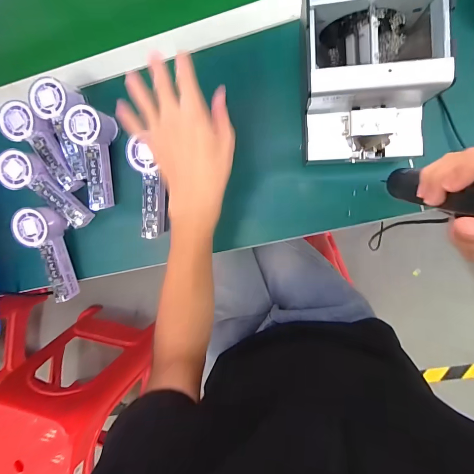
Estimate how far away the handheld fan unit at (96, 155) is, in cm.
44.9
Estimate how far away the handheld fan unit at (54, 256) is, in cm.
46.3
